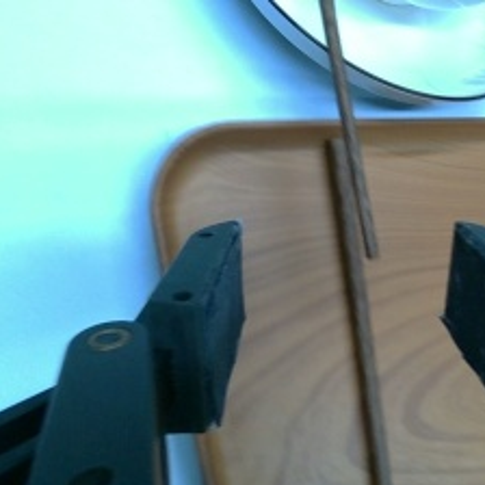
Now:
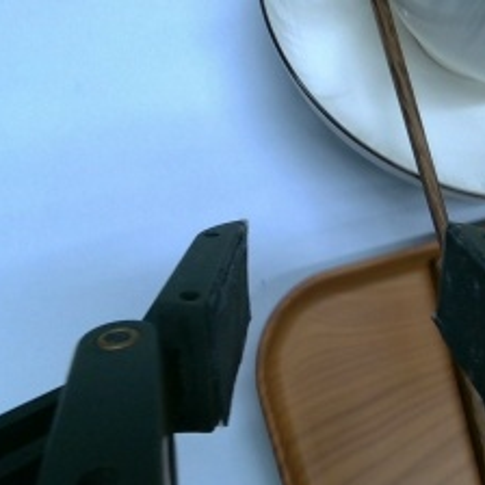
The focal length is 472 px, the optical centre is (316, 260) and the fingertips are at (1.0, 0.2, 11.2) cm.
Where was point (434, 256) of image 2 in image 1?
[330, 135]
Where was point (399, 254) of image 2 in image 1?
[295, 124]
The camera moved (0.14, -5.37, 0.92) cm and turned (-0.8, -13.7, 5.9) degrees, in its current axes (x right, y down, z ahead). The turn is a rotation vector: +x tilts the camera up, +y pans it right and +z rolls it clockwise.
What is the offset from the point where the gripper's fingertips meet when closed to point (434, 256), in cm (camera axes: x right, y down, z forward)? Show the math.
In image 1: (330, 135)
Lens distortion: small
With the camera's turn undone = (330, 135) rotated by (0.8, 13.7, -5.9) degrees = (432, 117)
Disparity in y = 117 − 256 = -139 px
Pixels from centre = 117 − 260 = -143 px
Depth = (focal length × move down − pixels from centre × move ahead) ÷ disparity = (472 × (-5.37) − (-143) × 0.92) ÷ (-139) = (-2534.64 − (-131.56)) ÷ (-139) = -2403.08 ÷ (-139) = 17.3 cm
Right of the camera = (x − centre x) × depth ÷ focal length = (434 − 316) × 17.3 ÷ 472 = 4.3 cm
Down from the camera = (y − centre y) × depth ÷ focal length = (256 − 260) × 17.3 ÷ 472 = -0.1 cm
From the fingertips = (right, down, depth) − fingertips = (4.3, -0.1, 17.3) − (1.0, 0.2, 11.2) = (3.3, -0.3, 6.1) cm
Between the fingers? no
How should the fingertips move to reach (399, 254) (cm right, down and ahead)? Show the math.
In image 1: (295, 124)
Lens distortion: small
With the camera's turn undone = (295, 124) rotated by (0.8, 13.7, -5.9) degrees = (394, 112)
Disparity in y = 112 − 254 = -142 px
Pixels from centre = 112 − 260 = -148 px
Depth = (focal length × move down − pixels from centre × move ahead) ÷ disparity = (472 × (-5.37) − (-148) × 0.92) ÷ (-142) = (-2534.64 − (-136.16)) ÷ (-142) = -2398.48 ÷ (-142) = 16.9 cm
Right of the camera = (x − centre x) × depth ÷ focal length = (399 − 316) × 16.9 ÷ 472 = 3.0 cm
Down from the camera = (y − centre y) × depth ÷ focal length = (254 − 260) × 16.9 ÷ 472 = -0.2 cm
From the fingertips = (right, down, depth) − fingertips = (3.0, -0.2, 16.9) − (1.0, 0.2, 11.2) = (2.0, -0.4, 5.7) cm
Between the fingers? no
